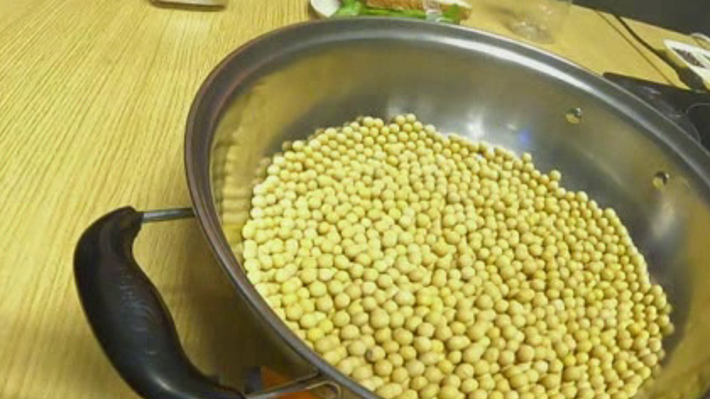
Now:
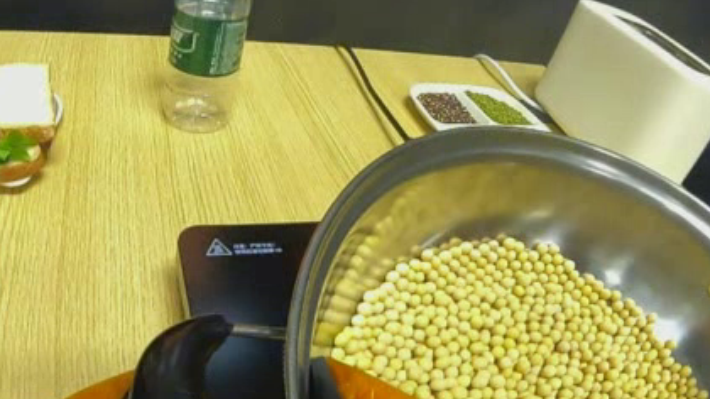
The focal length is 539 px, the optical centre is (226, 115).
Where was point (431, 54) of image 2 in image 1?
[663, 28]
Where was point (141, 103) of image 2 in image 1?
[488, 18]
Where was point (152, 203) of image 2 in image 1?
hidden
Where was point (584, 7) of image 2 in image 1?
out of view
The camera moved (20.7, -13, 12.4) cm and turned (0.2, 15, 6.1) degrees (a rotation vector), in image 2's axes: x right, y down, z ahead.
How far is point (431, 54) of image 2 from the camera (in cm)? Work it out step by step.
Same point in image 1: (663, 28)
Lens distortion: too large to triangulate
Estimated depth ≈ 68.2 cm
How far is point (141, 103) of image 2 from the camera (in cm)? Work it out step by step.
Same point in image 1: (488, 18)
Lens distortion: too large to triangulate
Estimated depth ≈ 47.5 cm
